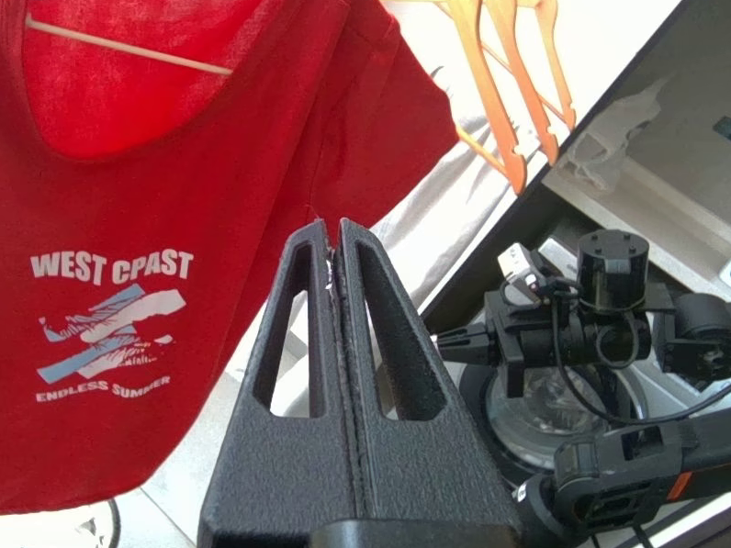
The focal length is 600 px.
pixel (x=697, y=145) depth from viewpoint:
1.75 m
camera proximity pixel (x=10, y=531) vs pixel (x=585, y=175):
pixel (x=10, y=531)
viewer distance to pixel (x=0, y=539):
0.84 m
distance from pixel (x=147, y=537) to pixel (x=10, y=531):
0.49 m
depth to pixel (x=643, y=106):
1.56 m
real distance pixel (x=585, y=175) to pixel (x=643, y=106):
0.23 m
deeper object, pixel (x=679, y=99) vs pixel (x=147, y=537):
pixel (x=679, y=99)
